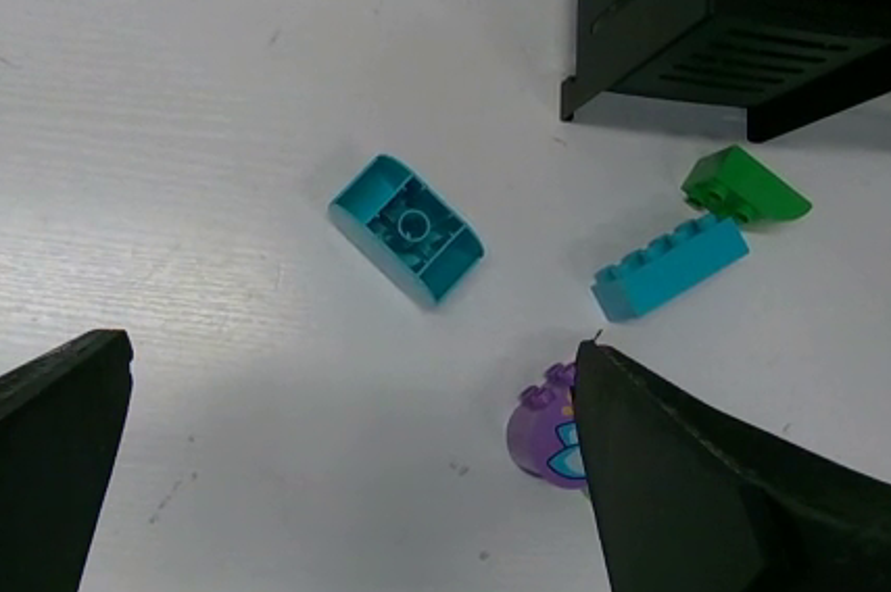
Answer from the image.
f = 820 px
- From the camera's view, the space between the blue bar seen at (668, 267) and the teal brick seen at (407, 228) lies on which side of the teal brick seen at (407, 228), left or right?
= right
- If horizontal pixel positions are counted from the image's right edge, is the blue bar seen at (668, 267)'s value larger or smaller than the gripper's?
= smaller
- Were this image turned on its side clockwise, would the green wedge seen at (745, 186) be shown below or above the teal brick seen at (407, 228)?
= below
